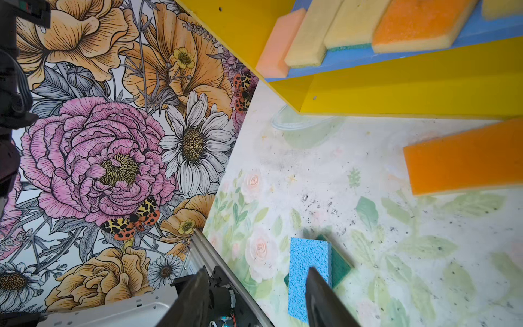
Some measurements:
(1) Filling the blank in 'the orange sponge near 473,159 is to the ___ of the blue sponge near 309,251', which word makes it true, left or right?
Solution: Right
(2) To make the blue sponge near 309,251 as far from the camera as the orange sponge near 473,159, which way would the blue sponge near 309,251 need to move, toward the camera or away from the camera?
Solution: Toward the camera
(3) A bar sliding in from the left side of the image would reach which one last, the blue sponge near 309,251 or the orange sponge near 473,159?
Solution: The orange sponge
